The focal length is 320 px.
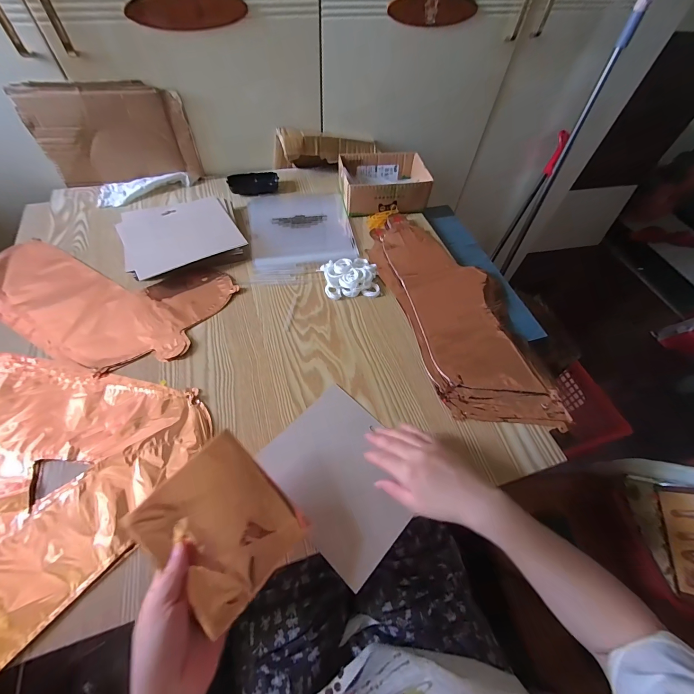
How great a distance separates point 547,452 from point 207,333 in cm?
53.9

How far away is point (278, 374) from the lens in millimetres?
493

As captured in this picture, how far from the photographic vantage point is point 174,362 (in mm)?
493

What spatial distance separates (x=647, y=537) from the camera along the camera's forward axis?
0.666 metres

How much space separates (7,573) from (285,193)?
0.768 metres

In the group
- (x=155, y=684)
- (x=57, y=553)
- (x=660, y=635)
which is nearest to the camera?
(x=155, y=684)

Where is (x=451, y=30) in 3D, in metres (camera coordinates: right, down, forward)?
(0.228, -0.691, 0.701)

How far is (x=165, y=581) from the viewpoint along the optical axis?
27.9 centimetres

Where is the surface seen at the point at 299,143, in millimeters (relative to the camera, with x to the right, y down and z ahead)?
(-109, -465, 735)

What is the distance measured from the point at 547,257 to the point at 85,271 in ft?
5.464

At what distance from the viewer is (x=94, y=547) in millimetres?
358

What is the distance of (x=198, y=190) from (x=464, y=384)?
0.712 meters

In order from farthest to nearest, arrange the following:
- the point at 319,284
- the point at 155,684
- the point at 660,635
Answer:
the point at 319,284 > the point at 660,635 > the point at 155,684

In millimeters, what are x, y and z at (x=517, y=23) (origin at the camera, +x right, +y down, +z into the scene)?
(375, -710, 707)

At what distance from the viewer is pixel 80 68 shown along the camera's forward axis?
569mm

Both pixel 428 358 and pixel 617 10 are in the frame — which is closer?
pixel 428 358

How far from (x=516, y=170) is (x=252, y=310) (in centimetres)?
103.9

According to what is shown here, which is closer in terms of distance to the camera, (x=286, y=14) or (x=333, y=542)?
(x=333, y=542)

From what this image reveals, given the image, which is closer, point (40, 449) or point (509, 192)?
point (40, 449)

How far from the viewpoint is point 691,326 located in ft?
5.193

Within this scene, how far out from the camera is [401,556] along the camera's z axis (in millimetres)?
474

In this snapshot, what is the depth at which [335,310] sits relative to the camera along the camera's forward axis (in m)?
0.564

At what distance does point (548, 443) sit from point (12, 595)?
66.7 centimetres
